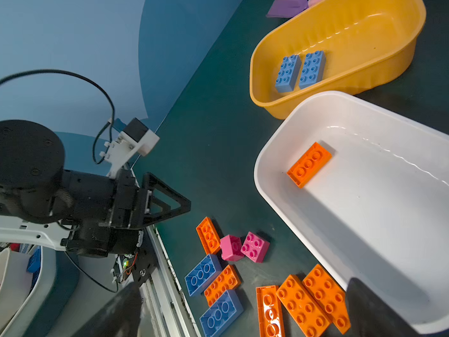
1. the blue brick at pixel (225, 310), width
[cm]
3.9 cm.
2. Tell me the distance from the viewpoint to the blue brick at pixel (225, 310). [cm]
31.5 cm.
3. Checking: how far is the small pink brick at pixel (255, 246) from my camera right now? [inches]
12.6 in.
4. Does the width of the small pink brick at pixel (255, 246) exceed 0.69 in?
Yes.
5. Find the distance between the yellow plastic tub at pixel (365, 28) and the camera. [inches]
14.2 in.
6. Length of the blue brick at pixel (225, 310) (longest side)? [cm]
7.3 cm.
